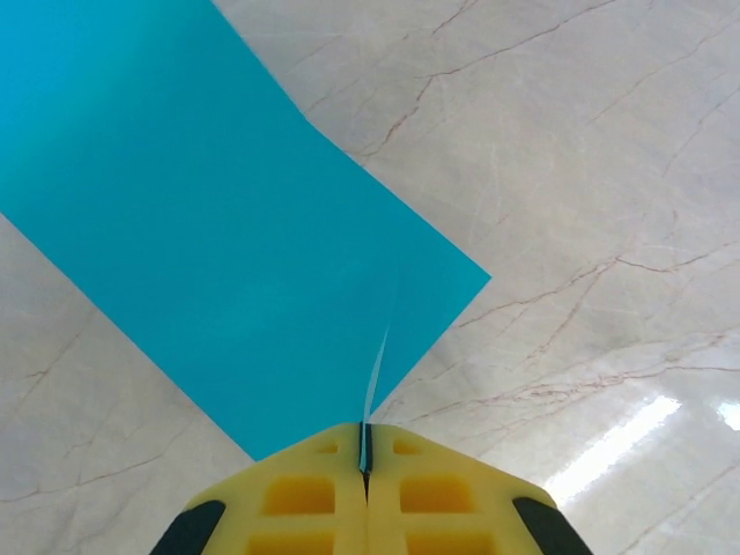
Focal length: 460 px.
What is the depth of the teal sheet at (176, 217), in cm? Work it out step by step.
Actual span ≈ 9.8 cm
Edge pixels: (93, 302), (290, 101)
Span in the image = √((290 - 93)² + (302 - 101)²) = 281 px
Distance = focal length × actual span / span in the image = 460 × 9.8 / 281 = 16.0 cm
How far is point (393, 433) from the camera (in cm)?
8.4
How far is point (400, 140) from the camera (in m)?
0.155
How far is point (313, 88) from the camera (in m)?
0.159
